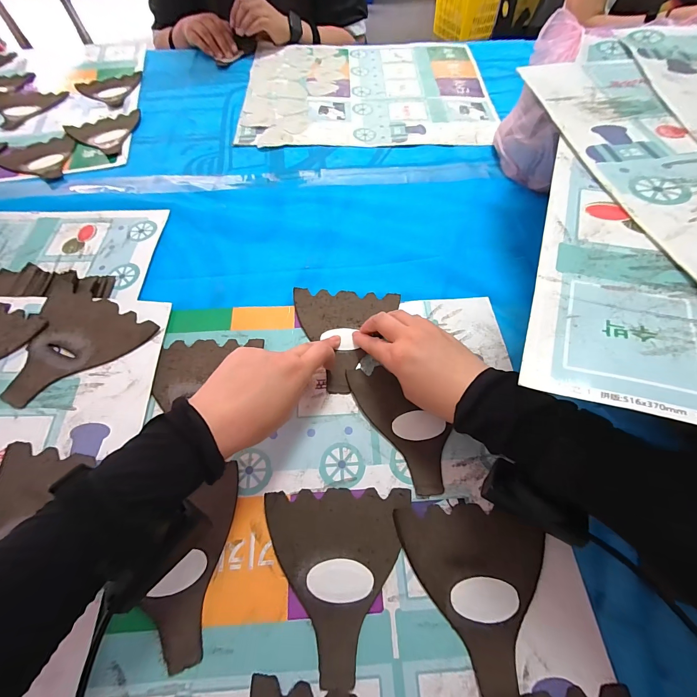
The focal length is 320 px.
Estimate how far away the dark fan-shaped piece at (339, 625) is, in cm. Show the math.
Edge pixels: (338, 488), (338, 692)
Physical size ≈ 16.0 cm
Size in the image = 692 − 488 = 204 px
Depth = focal length × physical size ÷ size in the image = 320 × 16.0 ÷ 204 = 25.1 cm
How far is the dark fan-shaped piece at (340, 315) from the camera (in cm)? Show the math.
Edge pixels: (293, 304), (399, 304)
Physical size ≈ 11.7 cm
Size in the image = 399 − 293 = 106 px
Depth = focal length × physical size ÷ size in the image = 320 × 11.7 ÷ 106 = 35.3 cm
